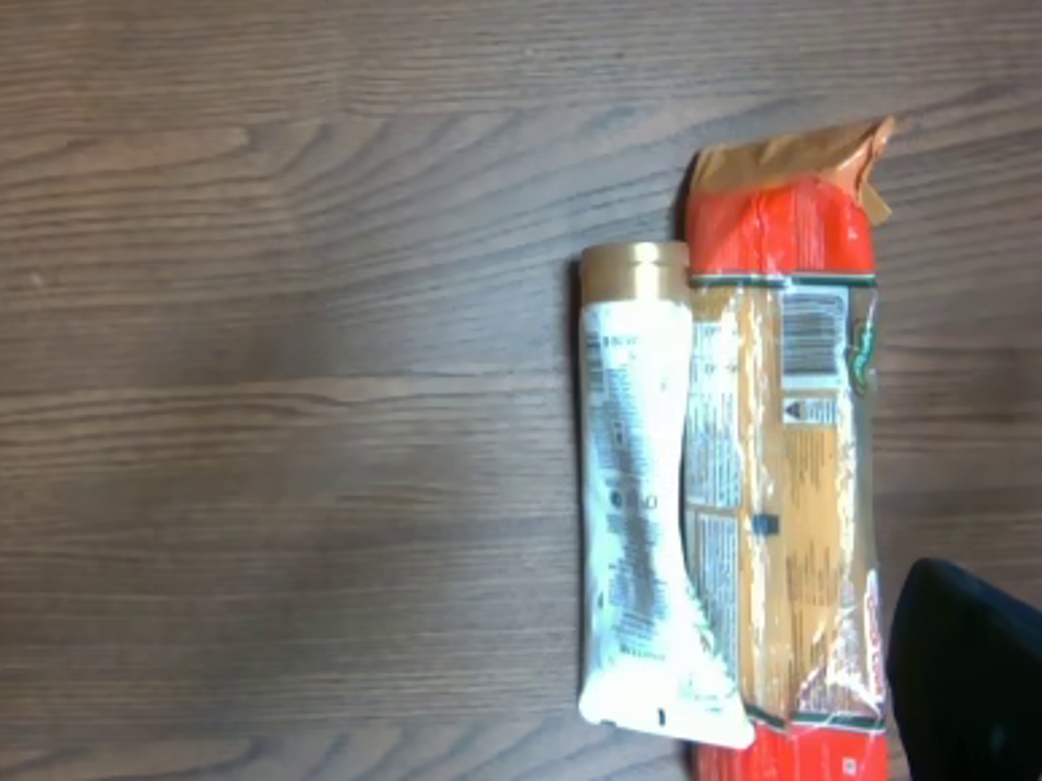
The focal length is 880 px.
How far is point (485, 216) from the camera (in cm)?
41.9
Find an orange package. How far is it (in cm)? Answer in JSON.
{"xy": [784, 211], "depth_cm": 36.9}
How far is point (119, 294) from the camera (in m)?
0.418
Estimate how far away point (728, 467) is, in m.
0.363
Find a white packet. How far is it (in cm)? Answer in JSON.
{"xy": [661, 688], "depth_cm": 36.0}
